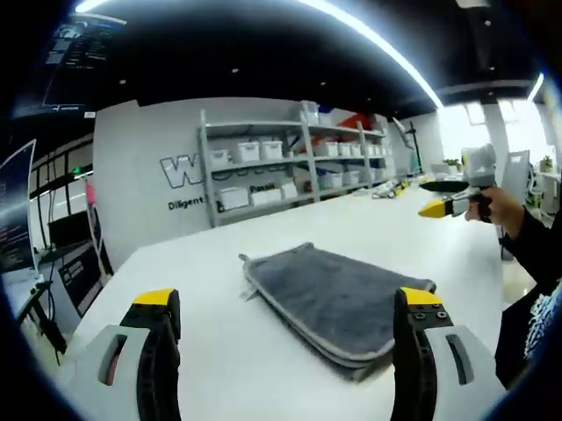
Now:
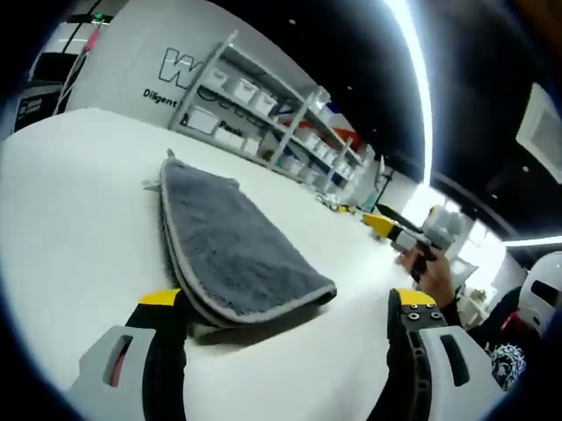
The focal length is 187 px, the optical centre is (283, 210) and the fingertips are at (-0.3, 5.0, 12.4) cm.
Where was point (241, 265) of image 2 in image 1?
[359, 316]
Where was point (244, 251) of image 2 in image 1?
[356, 303]
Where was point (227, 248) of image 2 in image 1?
[345, 310]
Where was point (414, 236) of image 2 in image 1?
[464, 197]
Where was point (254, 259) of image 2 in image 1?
[366, 305]
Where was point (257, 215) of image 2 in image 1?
[347, 263]
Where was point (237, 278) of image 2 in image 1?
[362, 328]
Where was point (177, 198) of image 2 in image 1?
[283, 296]
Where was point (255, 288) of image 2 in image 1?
[378, 326]
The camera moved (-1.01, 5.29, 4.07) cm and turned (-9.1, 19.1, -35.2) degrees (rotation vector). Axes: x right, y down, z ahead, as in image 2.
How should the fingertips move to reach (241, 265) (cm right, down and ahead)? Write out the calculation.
In image 1: (359, 316)
Lens distortion: too large to triangulate
Depth by eye ≈ 15.9 cm
Right of the camera ≈ -3.8 cm
Down from the camera ≈ 4.9 cm
From the fingertips = (right, down, depth) − fingertips = (-3.8, 4.9, 15.9) − (-0.3, 5.0, 12.4) = (-3.5, -0.1, 3.5) cm
Would closing now pinch that exact spot? no
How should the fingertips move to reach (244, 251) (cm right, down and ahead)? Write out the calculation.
In image 1: (356, 303)
Lens distortion: too large to triangulate
Depth by eye ≈ 18.2 cm
Right of the camera ≈ -4.0 cm
Down from the camera ≈ 4.1 cm
From the fingertips = (right, down, depth) − fingertips = (-4.0, 4.1, 18.2) − (-0.3, 5.0, 12.4) = (-3.7, -0.9, 5.8) cm
Would closing now pinch that exact spot? no
